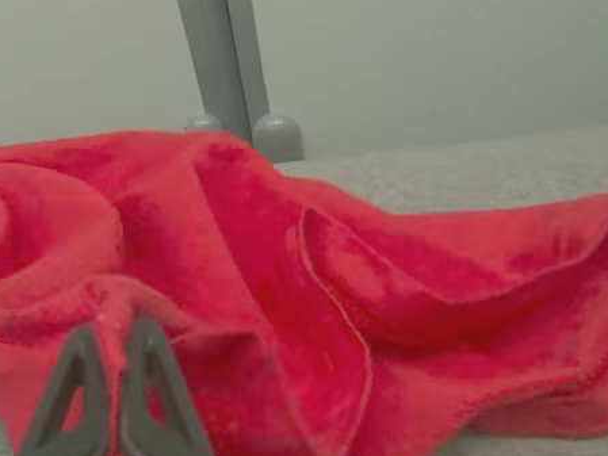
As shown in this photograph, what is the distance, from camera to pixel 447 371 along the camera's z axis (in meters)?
0.17

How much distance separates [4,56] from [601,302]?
56.2cm

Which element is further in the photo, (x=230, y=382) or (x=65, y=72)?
(x=65, y=72)

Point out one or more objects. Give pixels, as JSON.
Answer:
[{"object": "red hem", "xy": [182, 333]}]

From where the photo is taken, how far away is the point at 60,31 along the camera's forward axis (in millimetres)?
571

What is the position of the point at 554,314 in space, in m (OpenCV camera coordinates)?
(0.055, 0.020, 0.176)

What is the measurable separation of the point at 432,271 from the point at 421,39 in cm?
41.1

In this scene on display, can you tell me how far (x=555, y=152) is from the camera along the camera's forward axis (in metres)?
0.29

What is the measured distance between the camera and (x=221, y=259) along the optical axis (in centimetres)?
15.2

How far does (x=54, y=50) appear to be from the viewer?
1.907 ft

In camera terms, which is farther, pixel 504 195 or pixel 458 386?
pixel 504 195

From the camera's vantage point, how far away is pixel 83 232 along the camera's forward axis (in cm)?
15.4

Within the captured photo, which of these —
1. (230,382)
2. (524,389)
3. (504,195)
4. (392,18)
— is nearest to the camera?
(230,382)

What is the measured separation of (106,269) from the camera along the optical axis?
14.9 centimetres

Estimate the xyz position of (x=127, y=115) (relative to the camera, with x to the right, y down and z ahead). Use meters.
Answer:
(-0.164, -0.109, 0.618)

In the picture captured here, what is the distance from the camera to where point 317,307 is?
16.3cm

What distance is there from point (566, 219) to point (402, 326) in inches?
1.90

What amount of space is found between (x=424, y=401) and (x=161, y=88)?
19.54 inches
